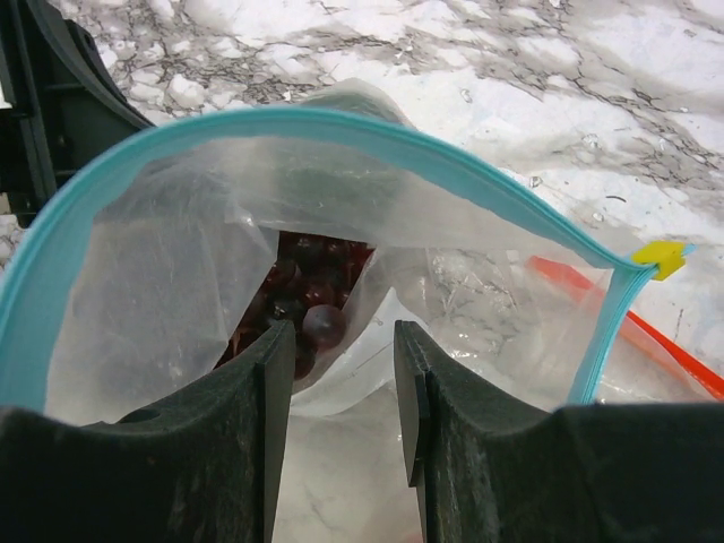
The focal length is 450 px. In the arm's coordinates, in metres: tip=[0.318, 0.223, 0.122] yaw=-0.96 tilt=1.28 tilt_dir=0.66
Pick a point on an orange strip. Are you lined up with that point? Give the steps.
Orange strip: at (637, 330)
Going straight down, the gripper lands at: (377, 378)
Error right in the picture ≈ 0.138 m
Error up in the picture ≈ 0.021 m
Picture right, in the arm's axes = (cos(yaw), sin(yaw)) = (cos(-0.96), sin(-0.96)) = (0.574, -0.819)
Picture up, in the arm's axes = (-sin(yaw), cos(yaw)) = (0.819, 0.574)
Move = error right × picture right + error up × picture up = 0.138 × (0.574, -0.819) + 0.021 × (0.819, 0.574) = (0.096, -0.101) m
Goal = tip + move = (0.318, 0.223) + (0.096, -0.101) = (0.414, 0.122) m
Length of the move = √(0.096² + (-0.101)²) = 0.139 m
Lined up (within 0.02 m)? 0.139 ≥ 0.02, so no
